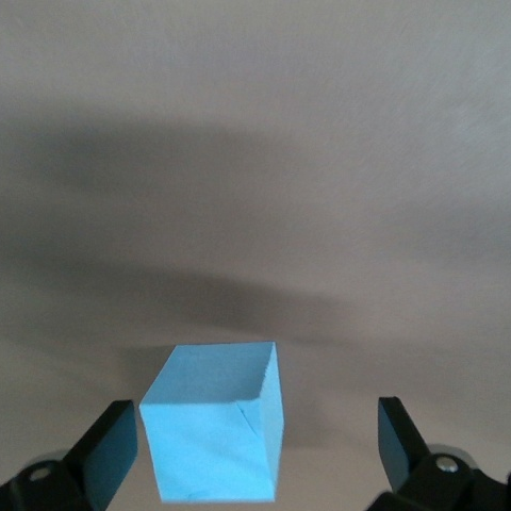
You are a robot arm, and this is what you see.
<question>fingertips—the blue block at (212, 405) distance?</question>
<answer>2.6 centimeters.</answer>
